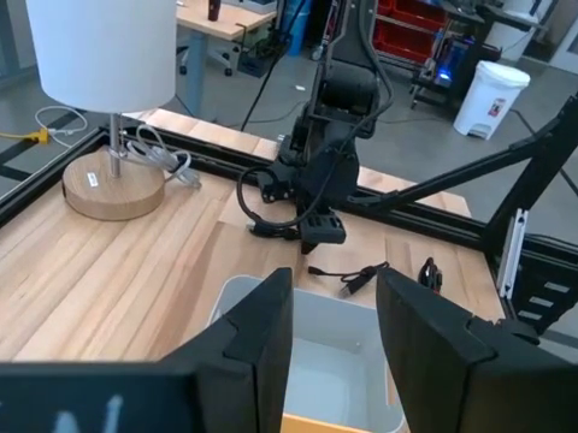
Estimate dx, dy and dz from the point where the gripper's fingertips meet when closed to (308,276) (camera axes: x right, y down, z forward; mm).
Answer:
(16, 67, 461)

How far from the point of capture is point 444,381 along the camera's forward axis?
0.07 meters

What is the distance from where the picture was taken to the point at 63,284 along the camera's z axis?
0.47 m

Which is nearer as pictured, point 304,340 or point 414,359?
point 414,359

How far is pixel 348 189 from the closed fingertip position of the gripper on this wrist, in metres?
0.35

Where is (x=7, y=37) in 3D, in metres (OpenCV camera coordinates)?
(-1.676, -1.066, 2.369)

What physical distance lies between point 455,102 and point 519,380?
13.951 feet

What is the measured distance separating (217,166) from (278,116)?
2324mm

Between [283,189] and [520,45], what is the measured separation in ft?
13.32

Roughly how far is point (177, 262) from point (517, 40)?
4.06 meters

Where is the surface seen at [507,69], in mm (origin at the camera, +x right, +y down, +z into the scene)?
(1939, -1308, 3381)

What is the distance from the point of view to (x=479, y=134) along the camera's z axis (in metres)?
3.60

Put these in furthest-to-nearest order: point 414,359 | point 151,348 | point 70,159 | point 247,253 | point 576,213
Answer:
point 576,213
point 70,159
point 247,253
point 151,348
point 414,359

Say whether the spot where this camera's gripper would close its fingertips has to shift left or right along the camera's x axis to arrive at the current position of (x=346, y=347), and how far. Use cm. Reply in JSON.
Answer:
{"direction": "right", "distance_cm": 5.6}

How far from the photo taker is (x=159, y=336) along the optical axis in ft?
1.45

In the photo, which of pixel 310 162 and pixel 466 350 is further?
pixel 310 162

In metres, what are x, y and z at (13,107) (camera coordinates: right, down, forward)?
(-1.564, -0.620, 2.255)

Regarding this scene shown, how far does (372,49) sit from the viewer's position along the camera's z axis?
473 mm

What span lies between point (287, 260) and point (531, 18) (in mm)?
3875

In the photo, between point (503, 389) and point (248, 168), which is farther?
point (248, 168)

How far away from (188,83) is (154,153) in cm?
193.8

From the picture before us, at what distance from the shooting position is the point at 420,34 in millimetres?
3848

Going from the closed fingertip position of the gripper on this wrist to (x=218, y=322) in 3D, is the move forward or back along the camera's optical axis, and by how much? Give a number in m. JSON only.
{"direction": "back", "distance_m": 0.036}

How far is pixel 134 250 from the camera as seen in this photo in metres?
0.53

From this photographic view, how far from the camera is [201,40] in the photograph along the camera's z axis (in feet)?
7.25

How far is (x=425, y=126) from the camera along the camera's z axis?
3.48 meters

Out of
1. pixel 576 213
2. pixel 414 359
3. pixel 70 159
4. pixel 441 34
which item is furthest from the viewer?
pixel 441 34
